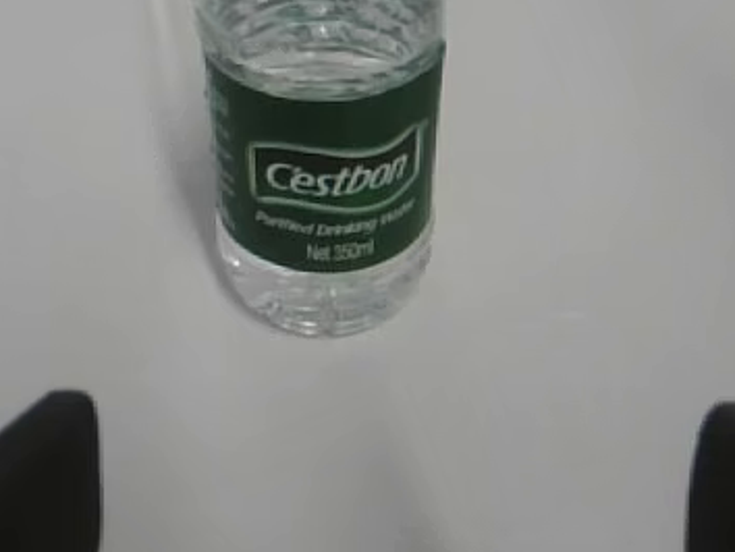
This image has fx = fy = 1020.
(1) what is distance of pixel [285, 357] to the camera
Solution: It's about 27.0 centimetres away.
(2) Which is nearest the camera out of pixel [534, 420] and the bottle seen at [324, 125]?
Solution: the bottle seen at [324, 125]
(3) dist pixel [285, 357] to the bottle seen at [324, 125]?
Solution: I get 7.4 centimetres.
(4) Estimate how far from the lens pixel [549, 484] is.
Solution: 24.1 centimetres.
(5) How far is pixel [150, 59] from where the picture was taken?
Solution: Looks like 37.9 centimetres.
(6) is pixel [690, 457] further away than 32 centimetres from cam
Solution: Nope
